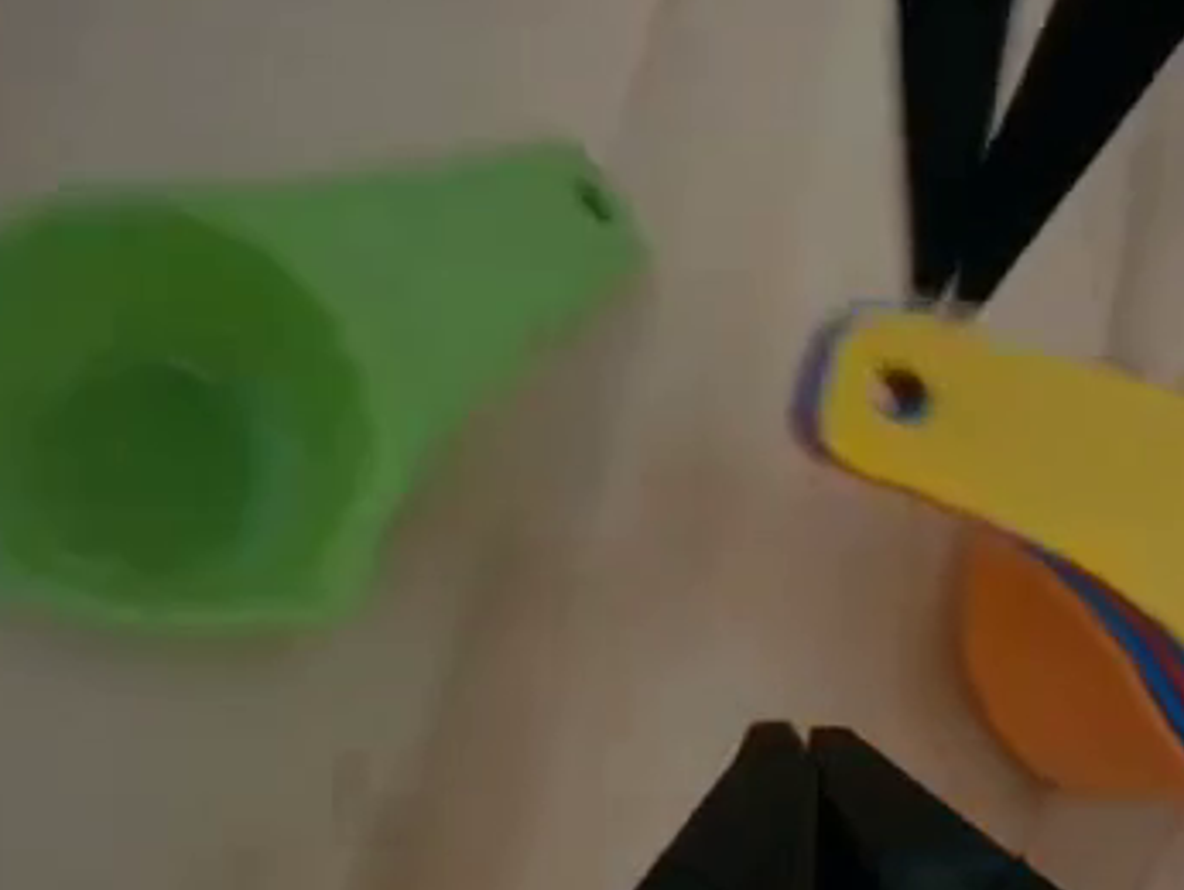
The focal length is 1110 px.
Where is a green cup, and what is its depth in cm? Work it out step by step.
Location: (210, 361)
Edge pixels: (244, 190), (291, 626)
Size in the image = sqrt((291 - 244)^2 + (626 - 190)^2) = 439 px
Physical size: about 6.5 cm
Distance from the camera = focal length * physical size / size in the image = 1110 * 6.5 / 439 = 16.4 cm
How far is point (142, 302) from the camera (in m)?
0.17
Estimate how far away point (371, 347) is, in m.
0.17
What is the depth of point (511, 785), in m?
0.19
